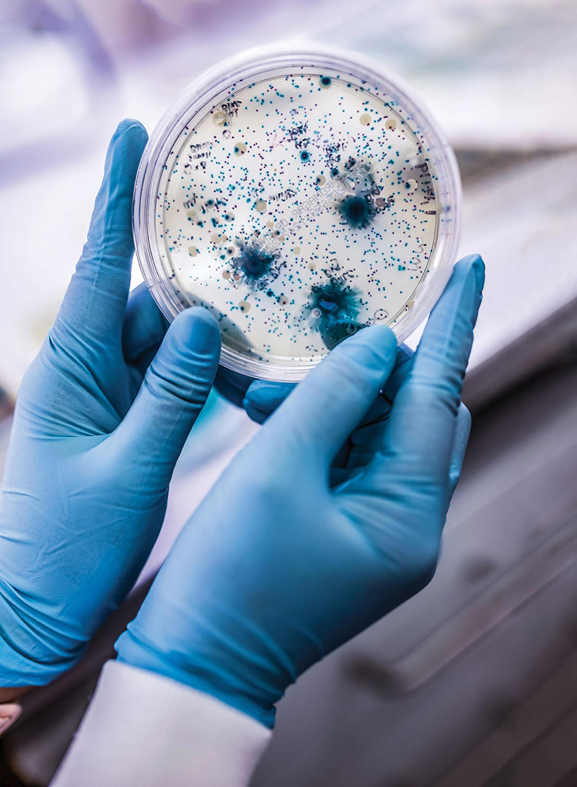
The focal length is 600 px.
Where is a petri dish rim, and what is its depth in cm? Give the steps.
Position in the image: (210, 101)
Edge pixels: (139, 169), (461, 190)
Apparent size = sqrt((461 - 139)^2 + (190 - 169)^2) = 323 px
Real size: about 9.2 cm
Distance from the camera = focal length * real size / apparent size = 600 * 9.2 / 323 = 17.1 cm
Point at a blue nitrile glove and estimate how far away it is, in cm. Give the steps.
Position in the image: (315, 517)
Edge pixels: (189, 684), (482, 262)
Apparent size = sqrt((482 - 189)^2 + (684 - 262)^2) = 514 px
Real size: about 14.0 cm
Distance from the camera = focal length * real size / apparent size = 600 * 14.0 / 514 = 16.3 cm
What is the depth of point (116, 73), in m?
0.239
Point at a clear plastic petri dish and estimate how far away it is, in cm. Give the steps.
Position in the image: (296, 205)
Edge pixels: (138, 254), (454, 157)
Apparent size = sqrt((454 - 138)^2 + (254 - 157)^2) = 331 px
Real size: about 9.6 cm
Distance from the camera = focal length * real size / apparent size = 600 * 9.6 / 331 = 17.4 cm
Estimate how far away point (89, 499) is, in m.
0.184
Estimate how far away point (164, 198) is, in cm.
17.6
